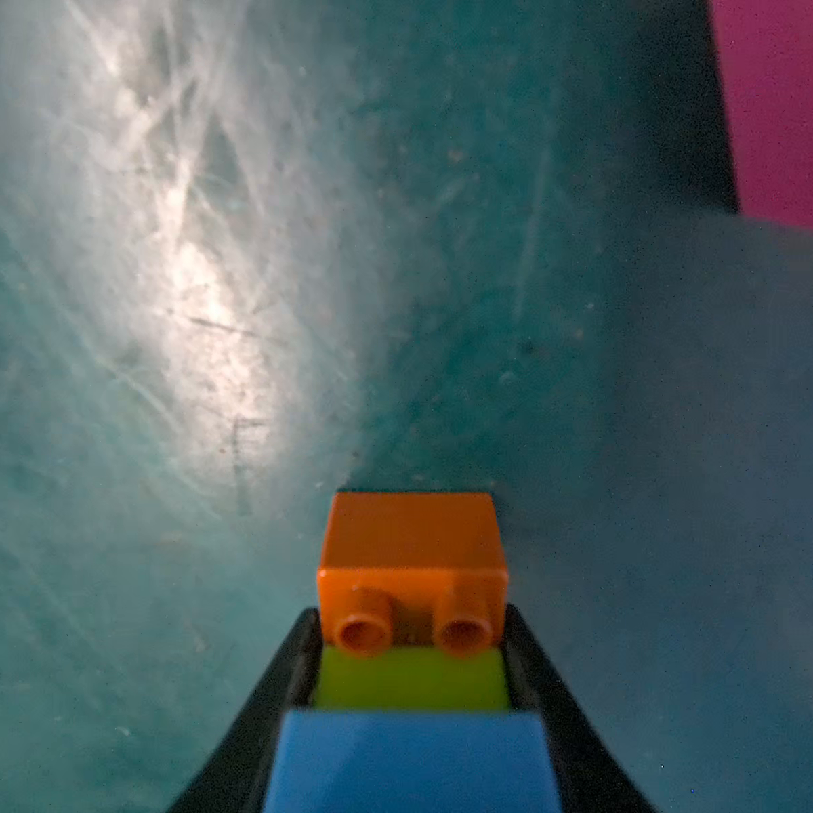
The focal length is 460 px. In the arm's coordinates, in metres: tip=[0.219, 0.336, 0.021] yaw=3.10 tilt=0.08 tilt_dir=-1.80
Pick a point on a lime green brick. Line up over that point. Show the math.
Lime green brick: pixel (414, 679)
Where the gripper would land: (416, 611)
Offset right in the picture: about -0.003 m
Offset up in the picture: about 0.013 m, ignoring height (the point only appears below the landing spot because of the viewpoint)
Picture right, in the arm's axes = (cos(yaw), sin(yaw)) = (cos(3.10), sin(3.10)) = (-0.999, 0.042)
Picture up, in the arm's axes = (-sin(yaw), cos(yaw)) = (-0.042, -0.999)
Move = offset right * picture right + offset up * picture up = -0.003 * (-0.999, 0.042) + 0.013 * (-0.042, -0.999) = (0.002, -0.013) m
Target = tip + move = (0.219, 0.336) + (0.002, -0.013) = (0.221, 0.323) m
Length of the move = sqrt(0.002^2 + (-0.013)^2) = 0.013 m
Lined up before the move (within 0.02 m)? 0.013 < 0.02, so yes
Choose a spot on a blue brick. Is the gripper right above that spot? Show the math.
Blue brick: pixel (387, 763)
Where the gripper would land: (416, 611)
Offset right in the picture: about -0.007 m
Offset up in the picture: about 0.022 m, ignoring height (the point only appears below the landing spot because of the viewpoint)
Picture right, in the arm's axes = (cos(yaw), sin(yaw)) = (cos(3.10), sin(3.10)) = (-0.999, 0.042)
Picture up, in the arm's axes = (-sin(yaw), cos(yaw)) = (-0.042, -0.999)
Move = offset right * picture right + offset up * picture up = -0.007 * (-0.999, 0.042) + 0.022 * (-0.042, -0.999) = (0.006, -0.022) m
Target = tip + move = (0.219, 0.336) + (0.006, -0.022) = (0.225, 0.314) m
Length of the move = sqrt(0.006^2 + (-0.022)^2) = 0.023 m
Lined up (within 0.02 m)? 0.023 >= 0.02, so no
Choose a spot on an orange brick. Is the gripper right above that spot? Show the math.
Orange brick: pixel (414, 563)
Where the gripper would land: (416, 611)
Offset right in the picture: about -0.002 m
Offset up in the picture: about 0.029 m
Picture right, in the arm's axes = (cos(yaw), sin(yaw)) = (cos(3.10), sin(3.10)) = (-0.999, 0.042)
Picture up, in the arm's axes = (-sin(yaw), cos(yaw)) = (-0.042, -0.999)
Move = offset right * picture right + offset up * picture up = -0.002 * (-0.999, 0.042) + 0.029 * (-0.042, -0.999) = (0.001, -0.029) m
Target = tip + move = (0.219, 0.336) + (0.001, -0.029) = (0.220, 0.307) m
Length of the move = sqrt(0.001^2 + (-0.029)^2) = 0.029 m
Lined up (within 0.02 m)? 0.029 >= 0.02, so no
